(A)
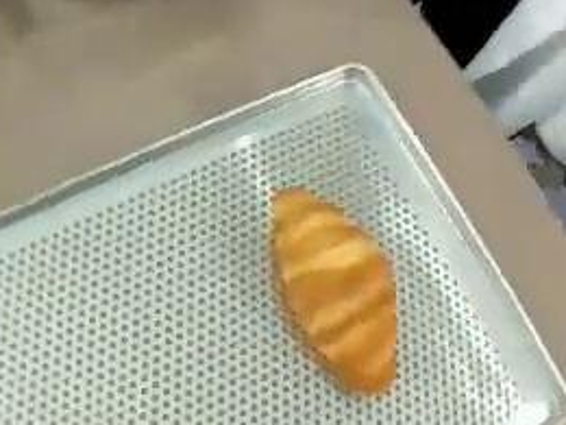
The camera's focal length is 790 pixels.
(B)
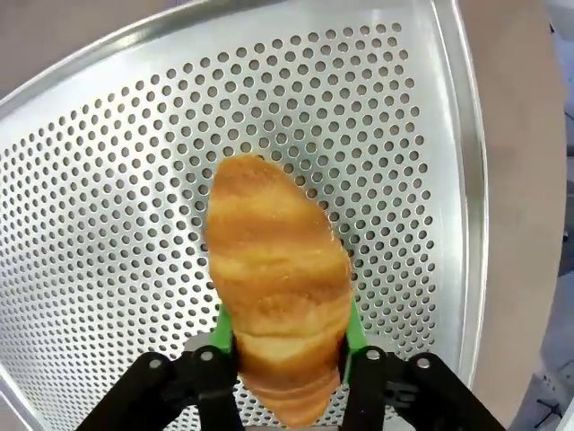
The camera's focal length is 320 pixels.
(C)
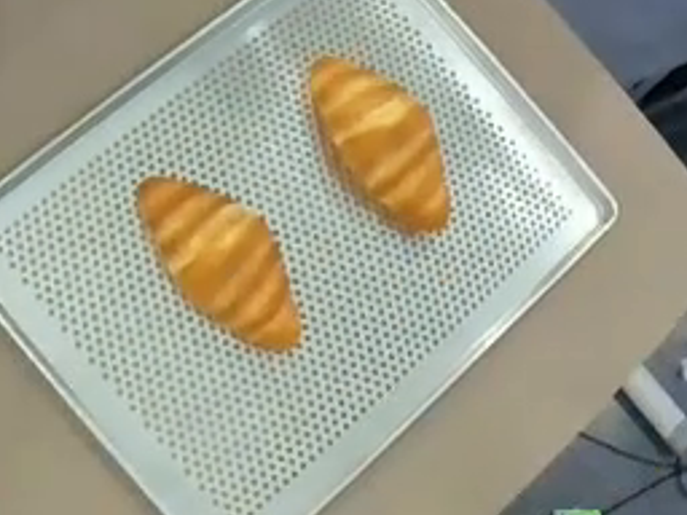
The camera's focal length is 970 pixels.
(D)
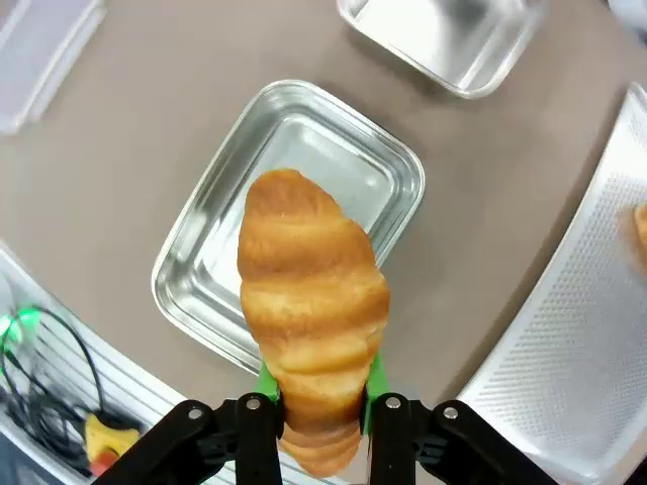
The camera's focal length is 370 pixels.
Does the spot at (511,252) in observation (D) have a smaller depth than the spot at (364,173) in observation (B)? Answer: No
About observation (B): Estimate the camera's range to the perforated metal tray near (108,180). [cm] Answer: Approx. 14.5 cm
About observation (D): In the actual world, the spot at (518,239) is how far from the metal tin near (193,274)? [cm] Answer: Approx. 27.1 cm
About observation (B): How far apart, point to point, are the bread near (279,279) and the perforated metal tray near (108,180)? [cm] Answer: Approx. 10.3 cm
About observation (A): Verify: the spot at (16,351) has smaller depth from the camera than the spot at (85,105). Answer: Yes
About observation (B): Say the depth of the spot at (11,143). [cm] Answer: Approx. 13.4 cm
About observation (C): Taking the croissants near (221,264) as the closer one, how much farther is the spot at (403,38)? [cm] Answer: Approx. 11.3 cm
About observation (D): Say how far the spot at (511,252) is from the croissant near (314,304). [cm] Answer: Approx. 24.6 cm
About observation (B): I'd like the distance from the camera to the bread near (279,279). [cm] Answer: Approx. 10.7 cm
